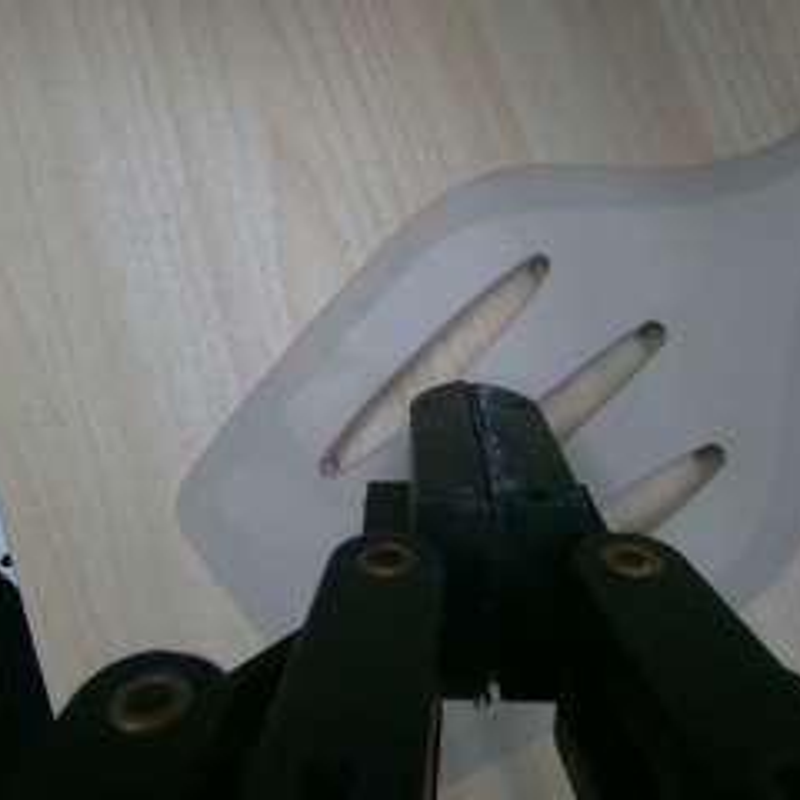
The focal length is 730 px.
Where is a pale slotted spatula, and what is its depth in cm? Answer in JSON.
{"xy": [631, 265], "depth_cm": 11.5}
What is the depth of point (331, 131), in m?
0.12
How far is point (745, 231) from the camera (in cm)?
10.8
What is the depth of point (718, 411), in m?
0.11
